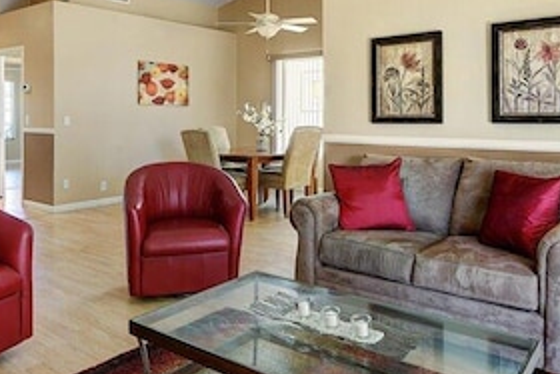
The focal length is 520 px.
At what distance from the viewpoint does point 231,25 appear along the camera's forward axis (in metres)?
8.02

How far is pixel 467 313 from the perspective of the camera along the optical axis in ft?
8.68

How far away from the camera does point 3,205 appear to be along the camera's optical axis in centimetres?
657

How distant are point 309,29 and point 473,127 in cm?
428

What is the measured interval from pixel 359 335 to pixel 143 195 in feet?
6.21

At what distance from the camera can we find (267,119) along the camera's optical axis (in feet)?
23.5

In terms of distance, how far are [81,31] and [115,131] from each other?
1342 millimetres

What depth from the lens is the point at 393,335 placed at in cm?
206

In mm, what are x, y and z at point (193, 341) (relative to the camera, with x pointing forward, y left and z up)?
(1887, 311, -525)

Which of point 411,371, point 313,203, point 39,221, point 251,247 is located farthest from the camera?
point 39,221

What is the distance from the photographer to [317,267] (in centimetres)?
313

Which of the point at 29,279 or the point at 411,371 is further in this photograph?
the point at 29,279

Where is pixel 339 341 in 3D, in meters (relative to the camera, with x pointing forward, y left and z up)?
(2.01, -0.21, -0.55)

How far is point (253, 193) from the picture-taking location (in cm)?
571

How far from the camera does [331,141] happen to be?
158 inches

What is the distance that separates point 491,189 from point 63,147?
16.2 feet

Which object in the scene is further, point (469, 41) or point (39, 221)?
point (39, 221)

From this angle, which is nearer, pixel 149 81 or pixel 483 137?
pixel 483 137

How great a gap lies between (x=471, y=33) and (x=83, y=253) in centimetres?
350

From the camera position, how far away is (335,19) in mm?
3875

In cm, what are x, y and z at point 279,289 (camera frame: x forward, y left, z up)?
(246, 1, -45)

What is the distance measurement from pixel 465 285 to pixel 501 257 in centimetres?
25

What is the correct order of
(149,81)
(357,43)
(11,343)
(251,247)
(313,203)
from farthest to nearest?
(149,81)
(251,247)
(357,43)
(313,203)
(11,343)
